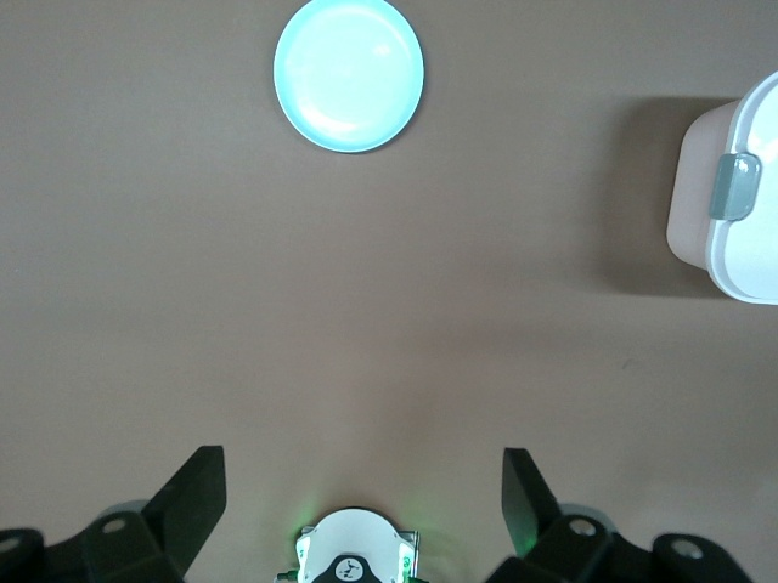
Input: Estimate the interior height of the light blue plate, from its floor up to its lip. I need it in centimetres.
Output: 1.0 centimeters
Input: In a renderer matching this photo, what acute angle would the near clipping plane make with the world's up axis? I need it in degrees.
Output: 77 deg
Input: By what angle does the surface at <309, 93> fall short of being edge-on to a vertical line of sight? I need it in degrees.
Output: 86 deg
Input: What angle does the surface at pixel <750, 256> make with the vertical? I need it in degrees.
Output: 88 deg
